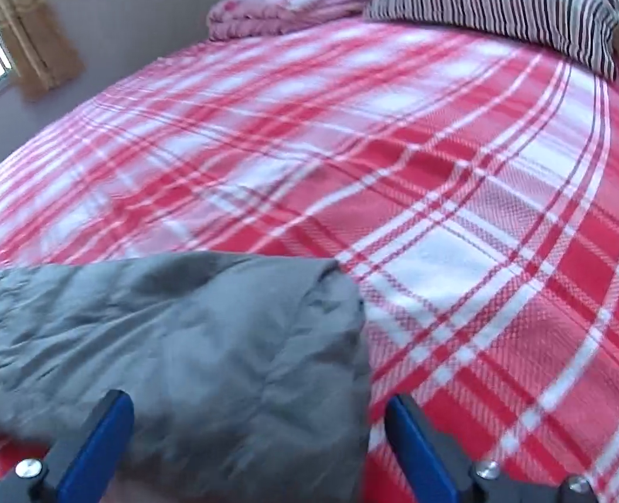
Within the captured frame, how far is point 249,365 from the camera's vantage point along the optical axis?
13.2 cm

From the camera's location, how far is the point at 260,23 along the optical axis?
2.943 feet

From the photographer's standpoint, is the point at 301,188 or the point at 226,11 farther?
the point at 226,11

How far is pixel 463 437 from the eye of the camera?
128 millimetres

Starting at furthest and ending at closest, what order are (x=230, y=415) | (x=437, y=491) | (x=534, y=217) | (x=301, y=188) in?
(x=301, y=188) → (x=534, y=217) → (x=230, y=415) → (x=437, y=491)

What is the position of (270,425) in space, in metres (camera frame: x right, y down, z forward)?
(-0.013, 0.061, 0.116)

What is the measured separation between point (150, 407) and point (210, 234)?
16.1 cm

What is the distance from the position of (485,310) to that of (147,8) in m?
2.322

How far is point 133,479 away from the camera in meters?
0.135

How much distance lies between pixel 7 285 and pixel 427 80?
0.534 meters

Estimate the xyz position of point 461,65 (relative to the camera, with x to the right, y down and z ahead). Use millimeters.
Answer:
(225, -270, 435)

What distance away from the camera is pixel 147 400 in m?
0.131

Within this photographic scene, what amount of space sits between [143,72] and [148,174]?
3.188 ft

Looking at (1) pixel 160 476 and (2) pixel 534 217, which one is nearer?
(1) pixel 160 476

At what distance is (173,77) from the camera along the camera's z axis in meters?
0.790

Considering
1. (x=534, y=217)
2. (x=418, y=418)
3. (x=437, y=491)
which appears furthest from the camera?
(x=534, y=217)

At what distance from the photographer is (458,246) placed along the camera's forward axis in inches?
8.06

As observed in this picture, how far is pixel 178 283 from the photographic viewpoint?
20.3 cm

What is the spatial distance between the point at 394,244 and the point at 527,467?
14.6 centimetres

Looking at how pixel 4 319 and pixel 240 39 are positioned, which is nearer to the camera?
pixel 4 319

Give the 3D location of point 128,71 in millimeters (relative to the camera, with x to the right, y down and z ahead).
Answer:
(-1017, -1118, 1759)

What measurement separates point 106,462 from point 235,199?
0.243 m

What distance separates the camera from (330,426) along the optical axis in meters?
0.113
